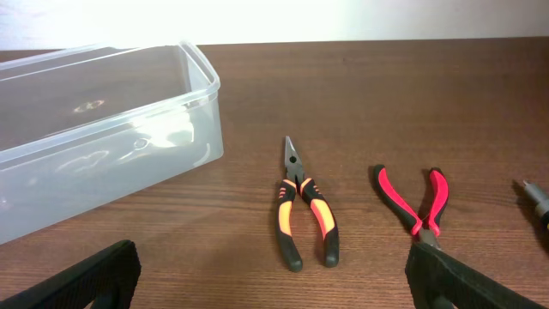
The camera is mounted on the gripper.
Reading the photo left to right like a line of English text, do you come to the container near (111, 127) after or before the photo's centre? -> Before.
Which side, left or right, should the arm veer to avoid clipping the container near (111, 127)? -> Right.
